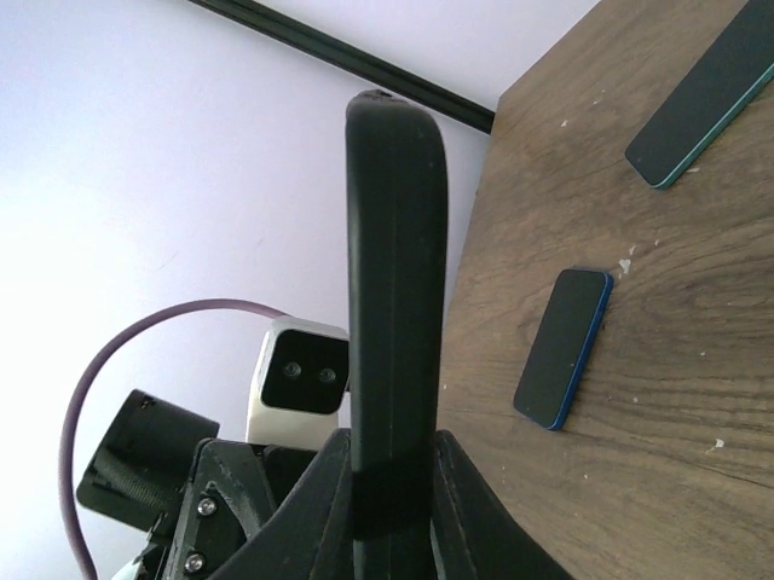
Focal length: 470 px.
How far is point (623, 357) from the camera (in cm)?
36.6
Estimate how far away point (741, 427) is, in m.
0.267
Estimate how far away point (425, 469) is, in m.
0.072
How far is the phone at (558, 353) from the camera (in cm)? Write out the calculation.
Actual span ≈ 14.5 cm
Edges: (535, 420), (589, 270)
Span in pixels = √((589 - 535)² + (420 - 270)²) = 159 px
Distance from the camera = focal length · actual span / span in pixels = 470 · 14.5 / 159 = 42.9 cm
